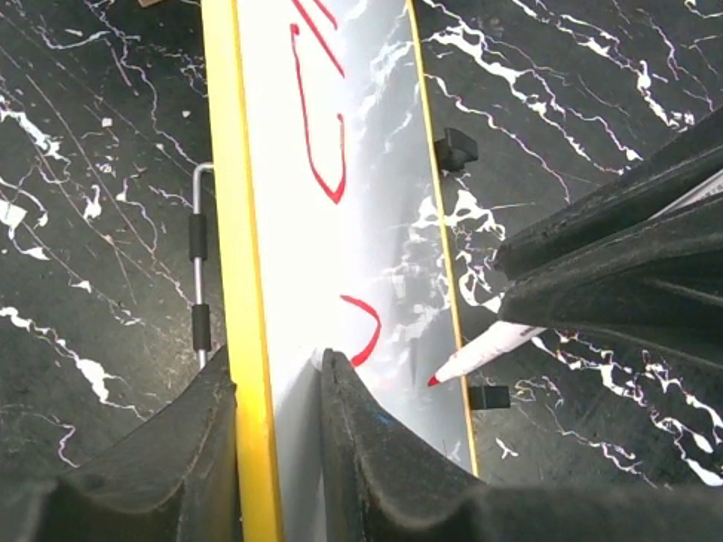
Depth to point (544, 437), please. I need it in centimetres. No need to be exact. Use a full sentence.
The distance between the lens and point (544, 437) is 40 centimeters.
Which of point (695, 462) and point (719, 5) is at the front, depth-wise? Use a full sentence.
Comparing point (695, 462) and point (719, 5), the smaller distance from the camera belongs to point (695, 462).
Please tell me the depth of point (694, 69) as seen from the camera. I need it in centimetres. No need to be exact. Use a full sentence.
Seen from the camera, point (694, 69) lies at a depth of 47 centimeters.
